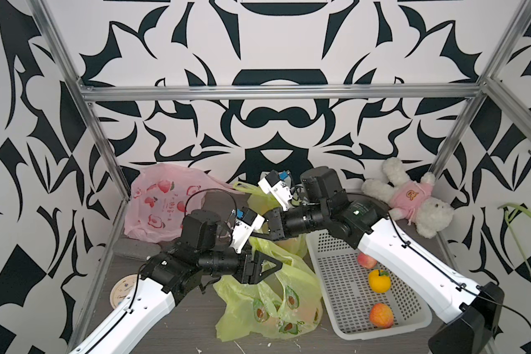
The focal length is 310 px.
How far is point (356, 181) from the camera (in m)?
1.240
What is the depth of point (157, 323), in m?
0.508
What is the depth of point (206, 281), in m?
0.652
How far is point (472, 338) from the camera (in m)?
0.429
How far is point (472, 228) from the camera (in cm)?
100.0
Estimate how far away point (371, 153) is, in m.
1.153
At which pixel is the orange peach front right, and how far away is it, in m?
(381, 316), 0.849 m
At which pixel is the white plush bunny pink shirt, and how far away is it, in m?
(414, 201), 1.096 m
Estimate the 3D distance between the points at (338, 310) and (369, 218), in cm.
45.8
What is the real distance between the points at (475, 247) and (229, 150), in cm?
87.2
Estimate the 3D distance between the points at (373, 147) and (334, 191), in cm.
66.3
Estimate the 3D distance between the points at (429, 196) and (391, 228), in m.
0.695
